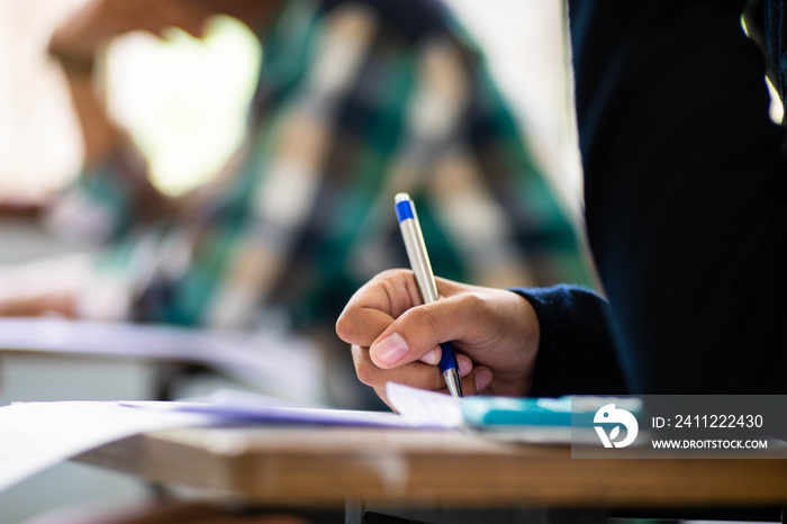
the pen camera depth: 70 centimeters
pixel (726, 33) depth estimate: 57 centimeters
closest between pixel (657, 408) and pixel (437, 331): pixel (657, 408)
pixel (657, 408) ↔ the pen @ (425, 281) distance: 20 centimeters
camera-to-pixel (775, 405) distance: 55 centimeters
